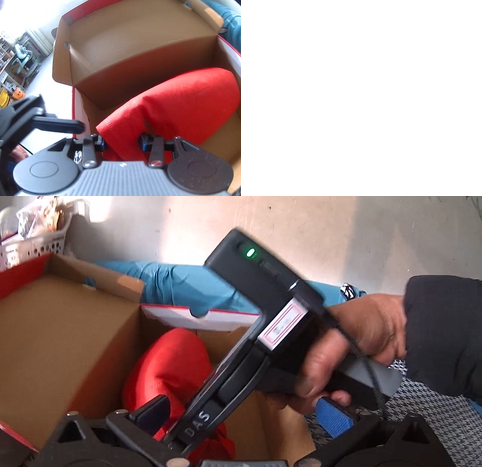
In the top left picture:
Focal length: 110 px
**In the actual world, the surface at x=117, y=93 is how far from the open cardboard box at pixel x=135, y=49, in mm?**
The segment joining the surface at x=117, y=93 and the open cardboard box at pixel x=135, y=49 has a length of 91 mm.

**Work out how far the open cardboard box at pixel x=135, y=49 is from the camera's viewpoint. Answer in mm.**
The photo places the open cardboard box at pixel x=135, y=49 at a depth of 161 mm.

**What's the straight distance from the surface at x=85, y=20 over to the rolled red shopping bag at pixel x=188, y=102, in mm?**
Measured point to point, the surface at x=85, y=20 and the rolled red shopping bag at pixel x=188, y=102 are 302 mm apart.

